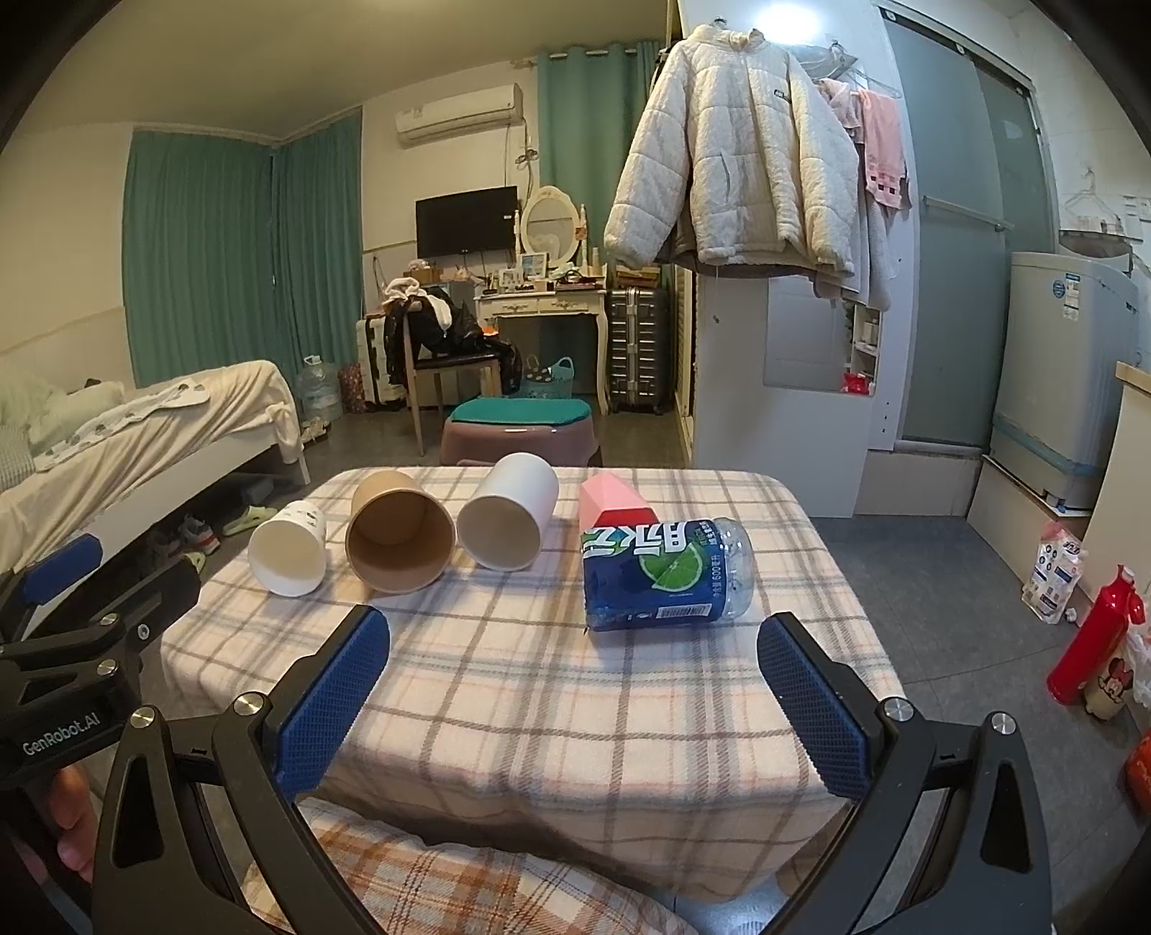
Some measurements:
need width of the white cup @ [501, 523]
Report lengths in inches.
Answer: roughly 2.4 inches
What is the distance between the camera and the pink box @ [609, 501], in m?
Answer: That's 0.336 metres.
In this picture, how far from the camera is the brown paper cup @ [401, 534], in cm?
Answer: Its depth is about 38.9 centimetres.
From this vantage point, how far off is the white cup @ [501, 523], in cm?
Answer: The camera is 34.6 centimetres from the white cup @ [501, 523].
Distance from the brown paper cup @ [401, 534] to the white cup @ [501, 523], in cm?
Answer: roughly 11.3 centimetres
